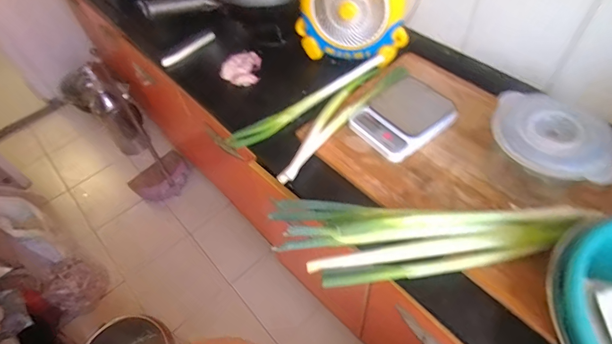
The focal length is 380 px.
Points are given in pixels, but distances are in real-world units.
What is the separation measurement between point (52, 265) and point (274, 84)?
1.181m

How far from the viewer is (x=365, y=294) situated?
117.9 centimetres

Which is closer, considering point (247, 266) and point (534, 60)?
point (534, 60)

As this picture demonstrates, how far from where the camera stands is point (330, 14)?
898 millimetres

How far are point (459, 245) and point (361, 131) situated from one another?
0.307 meters

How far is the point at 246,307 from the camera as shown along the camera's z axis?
4.889ft

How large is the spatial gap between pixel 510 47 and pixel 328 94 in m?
0.390

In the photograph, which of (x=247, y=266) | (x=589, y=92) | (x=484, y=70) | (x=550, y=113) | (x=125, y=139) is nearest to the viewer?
(x=550, y=113)

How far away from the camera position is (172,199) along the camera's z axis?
5.557 feet

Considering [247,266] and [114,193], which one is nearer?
[247,266]

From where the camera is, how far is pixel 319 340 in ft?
4.306

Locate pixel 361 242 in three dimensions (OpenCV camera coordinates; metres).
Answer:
(0.097, 0.123, 0.662)

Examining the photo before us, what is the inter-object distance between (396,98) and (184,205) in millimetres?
1169

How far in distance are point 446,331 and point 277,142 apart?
0.711m

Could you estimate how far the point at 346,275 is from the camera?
25.19 inches

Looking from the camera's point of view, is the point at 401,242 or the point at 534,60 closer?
the point at 401,242

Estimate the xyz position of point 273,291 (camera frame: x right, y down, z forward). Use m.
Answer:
(-0.127, 0.460, 1.463)

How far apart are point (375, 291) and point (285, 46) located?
30.84 inches

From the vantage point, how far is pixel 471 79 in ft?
2.873

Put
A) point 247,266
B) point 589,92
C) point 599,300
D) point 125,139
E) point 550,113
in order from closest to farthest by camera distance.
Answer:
point 599,300 < point 550,113 < point 589,92 < point 247,266 < point 125,139

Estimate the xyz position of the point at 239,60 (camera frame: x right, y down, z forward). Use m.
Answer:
(-0.169, -0.284, 0.964)

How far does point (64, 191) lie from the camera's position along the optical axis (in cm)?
183.9

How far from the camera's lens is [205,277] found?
1.605 metres
